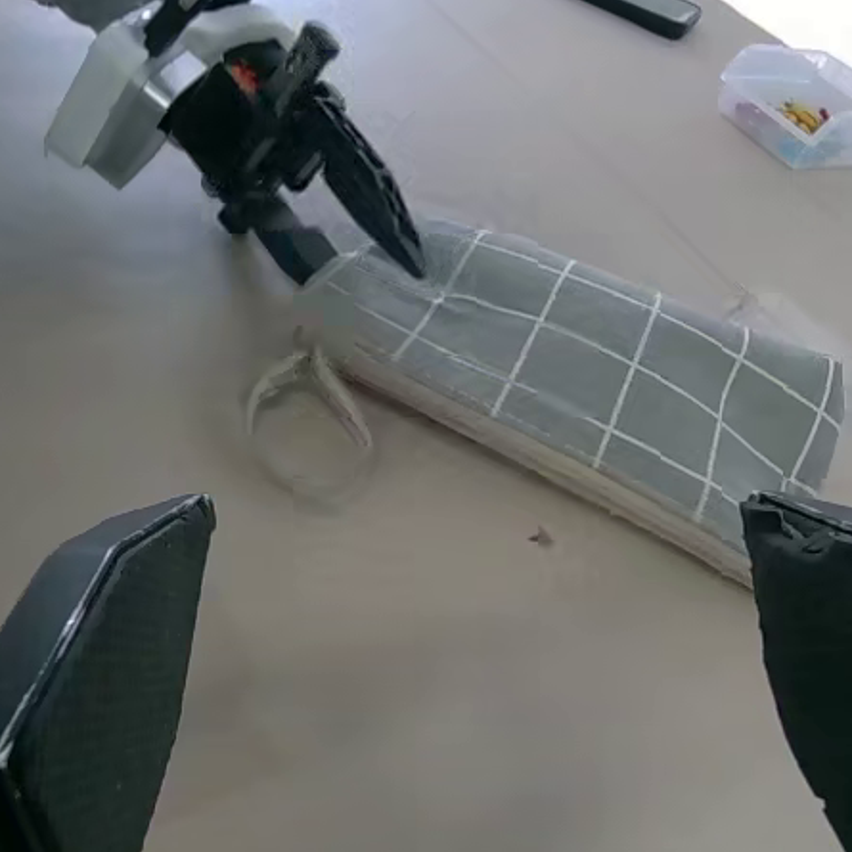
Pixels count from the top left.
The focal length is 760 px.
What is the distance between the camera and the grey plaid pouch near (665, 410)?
293 millimetres.

